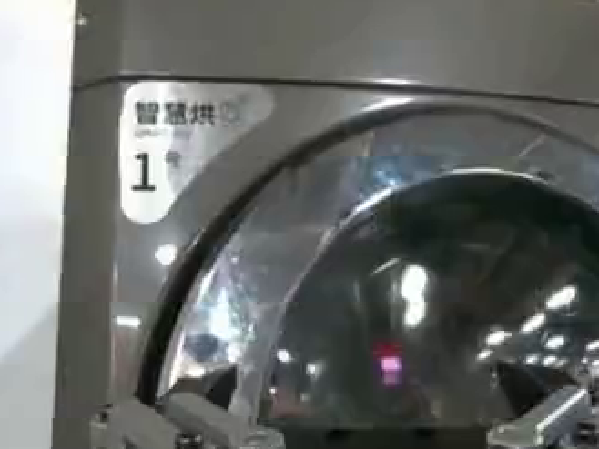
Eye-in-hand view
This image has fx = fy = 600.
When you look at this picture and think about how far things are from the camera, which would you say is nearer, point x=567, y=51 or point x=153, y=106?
point x=153, y=106
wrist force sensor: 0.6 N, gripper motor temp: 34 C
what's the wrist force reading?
0.6 N
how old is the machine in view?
Can't tell its age from the photo.
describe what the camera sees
A close view of the front of a grey laundry machine with a round glass door and a white label at upper left, with metallic gripper parts at the bottom edge.
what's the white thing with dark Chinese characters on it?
a label sticker
